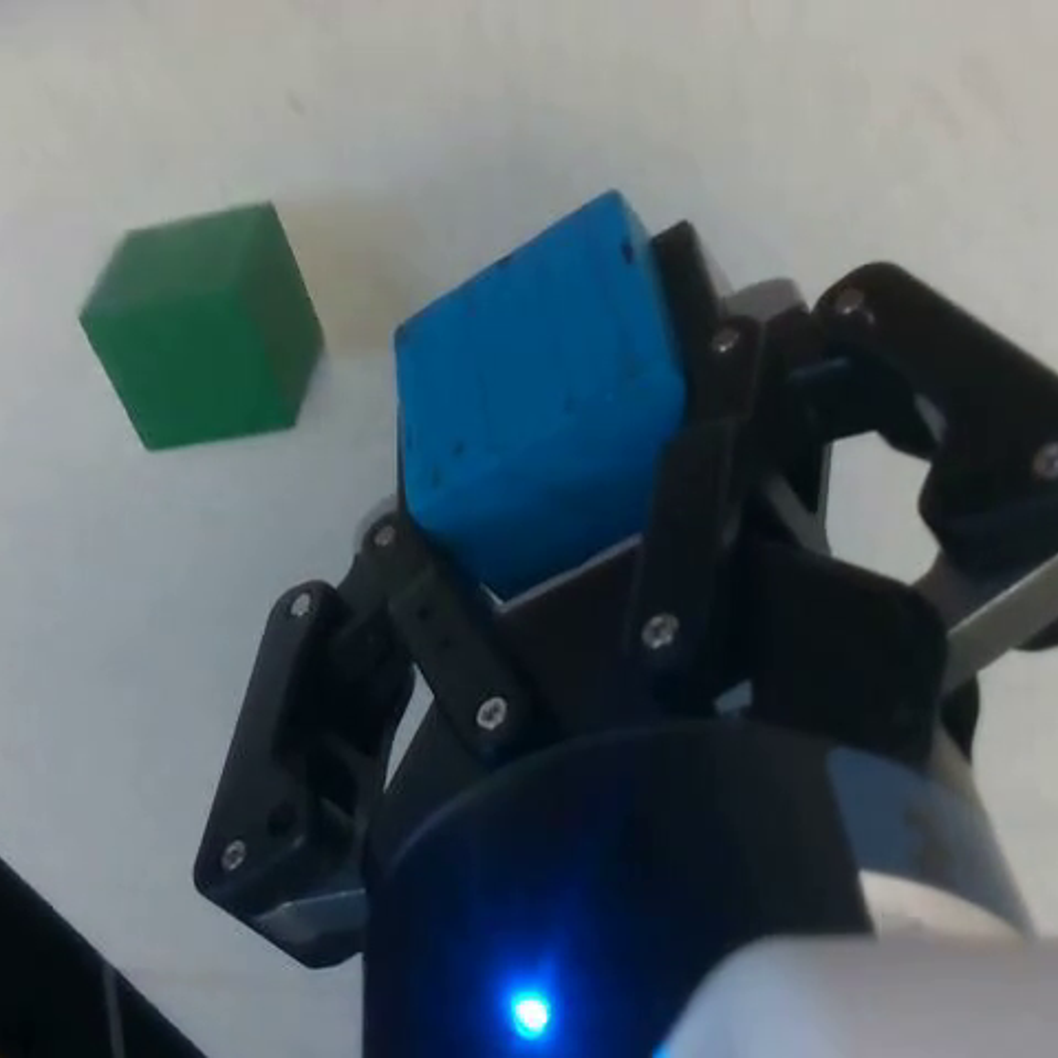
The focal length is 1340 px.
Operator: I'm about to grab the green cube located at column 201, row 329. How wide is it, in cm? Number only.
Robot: 6.9
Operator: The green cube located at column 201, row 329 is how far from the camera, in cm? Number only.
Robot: 37.1
